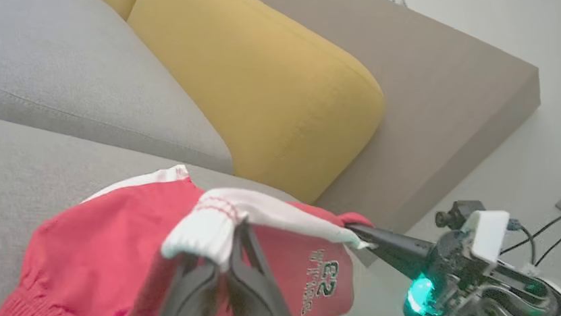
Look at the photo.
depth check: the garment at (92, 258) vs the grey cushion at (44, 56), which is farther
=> The grey cushion.
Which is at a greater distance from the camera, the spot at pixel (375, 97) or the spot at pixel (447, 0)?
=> The spot at pixel (447, 0).
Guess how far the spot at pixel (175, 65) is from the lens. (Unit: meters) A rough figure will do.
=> 1.13 meters.
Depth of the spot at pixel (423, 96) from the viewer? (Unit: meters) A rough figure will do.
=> 0.97 meters.
